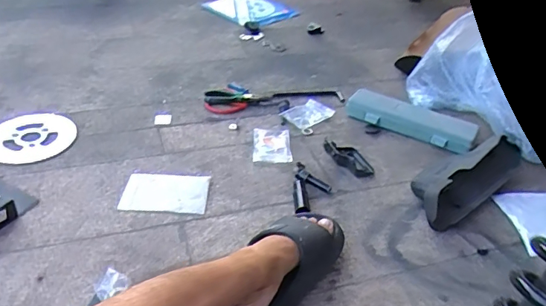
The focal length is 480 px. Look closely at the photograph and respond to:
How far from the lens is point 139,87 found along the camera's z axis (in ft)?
3.764

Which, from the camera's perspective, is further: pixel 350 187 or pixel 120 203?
pixel 350 187

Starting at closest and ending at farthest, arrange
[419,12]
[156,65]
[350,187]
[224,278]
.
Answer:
[224,278] → [350,187] → [156,65] → [419,12]

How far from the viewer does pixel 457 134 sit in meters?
1.041

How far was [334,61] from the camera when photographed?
4.391 ft

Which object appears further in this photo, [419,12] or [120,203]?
[419,12]

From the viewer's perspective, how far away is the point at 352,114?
111.5 centimetres

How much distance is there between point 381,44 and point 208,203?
0.876m

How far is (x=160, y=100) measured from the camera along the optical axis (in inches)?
43.95

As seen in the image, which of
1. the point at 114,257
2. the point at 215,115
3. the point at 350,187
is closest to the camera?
the point at 114,257

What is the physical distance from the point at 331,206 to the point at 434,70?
18.16 inches

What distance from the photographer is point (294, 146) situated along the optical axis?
100.6 cm

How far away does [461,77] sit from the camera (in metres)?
1.121

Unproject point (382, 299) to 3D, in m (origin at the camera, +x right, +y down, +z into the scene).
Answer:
(0.162, 0.217, 0.716)

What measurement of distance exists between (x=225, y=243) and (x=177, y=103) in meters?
0.438

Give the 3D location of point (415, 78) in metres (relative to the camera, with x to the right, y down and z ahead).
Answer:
(0.350, -0.184, 1.189)

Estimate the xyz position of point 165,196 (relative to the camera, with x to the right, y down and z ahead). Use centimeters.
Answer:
(-18.9, 7.7, 85.2)

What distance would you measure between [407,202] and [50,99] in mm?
786

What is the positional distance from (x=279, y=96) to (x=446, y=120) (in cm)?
38.5

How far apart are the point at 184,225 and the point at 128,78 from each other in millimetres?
521

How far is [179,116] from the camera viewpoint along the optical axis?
1075mm

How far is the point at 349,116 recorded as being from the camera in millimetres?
1115

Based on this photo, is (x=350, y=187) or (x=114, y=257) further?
(x=350, y=187)
